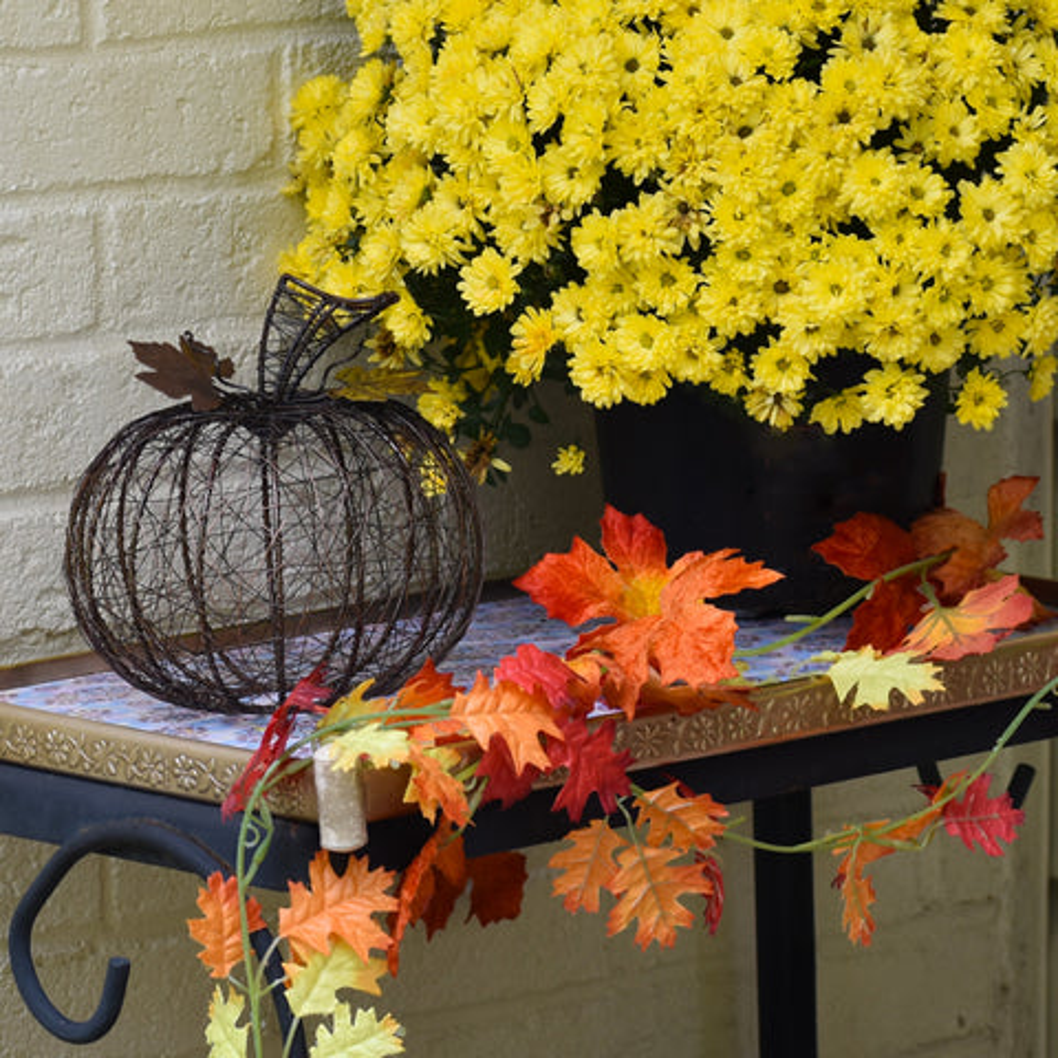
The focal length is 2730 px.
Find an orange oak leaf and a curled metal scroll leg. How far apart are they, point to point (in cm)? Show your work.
Orange oak leaf: pixel (873, 851), depth ≈ 137.9 cm
Curled metal scroll leg: pixel (115, 968), depth ≈ 132.8 cm
Gap in the image plane ≈ 37.9 cm
Depth gap = 137.9 − 132.8 = 5.1 cm
Total distance = √(gap in the image plane² + depth gap²) = √(37.9² + 5.1²) = 38.2 cm
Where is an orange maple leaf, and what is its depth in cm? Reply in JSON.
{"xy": [646, 607], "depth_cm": 139.0}
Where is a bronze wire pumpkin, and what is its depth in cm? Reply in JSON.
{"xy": [276, 532], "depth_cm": 134.2}
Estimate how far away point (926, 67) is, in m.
1.434
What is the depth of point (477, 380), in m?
1.610
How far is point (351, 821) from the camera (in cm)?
124.4
